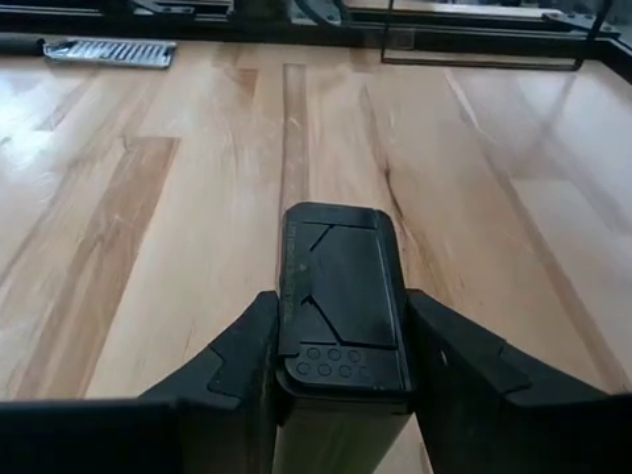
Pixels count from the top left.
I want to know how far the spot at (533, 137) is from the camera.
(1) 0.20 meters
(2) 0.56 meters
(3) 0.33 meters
(3) 0.33 meters
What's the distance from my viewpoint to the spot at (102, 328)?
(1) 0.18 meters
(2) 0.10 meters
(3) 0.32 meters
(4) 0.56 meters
(1) 0.18 meters
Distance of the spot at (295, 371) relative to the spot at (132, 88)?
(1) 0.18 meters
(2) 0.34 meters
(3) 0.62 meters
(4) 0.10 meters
(2) 0.34 meters
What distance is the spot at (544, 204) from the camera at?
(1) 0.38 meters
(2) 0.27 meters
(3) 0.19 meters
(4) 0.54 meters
(2) 0.27 meters
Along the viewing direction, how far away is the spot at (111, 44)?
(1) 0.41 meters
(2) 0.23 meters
(1) 0.41 meters
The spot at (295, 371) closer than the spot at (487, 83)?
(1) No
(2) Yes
(2) Yes
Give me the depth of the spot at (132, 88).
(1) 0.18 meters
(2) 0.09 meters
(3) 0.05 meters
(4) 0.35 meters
(4) 0.35 meters
